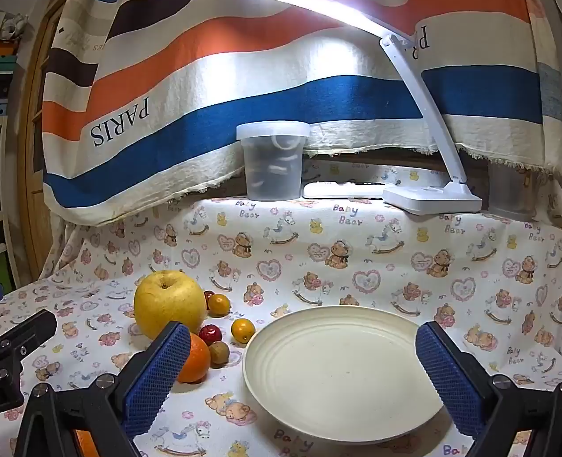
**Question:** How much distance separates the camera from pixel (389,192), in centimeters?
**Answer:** 32.9 cm

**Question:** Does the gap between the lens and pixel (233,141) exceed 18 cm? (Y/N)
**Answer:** Y

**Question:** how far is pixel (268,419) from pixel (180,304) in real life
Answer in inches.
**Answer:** 5.8 in

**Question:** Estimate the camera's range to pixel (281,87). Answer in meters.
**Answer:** 0.396 m

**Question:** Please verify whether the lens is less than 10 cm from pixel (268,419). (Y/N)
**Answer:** N

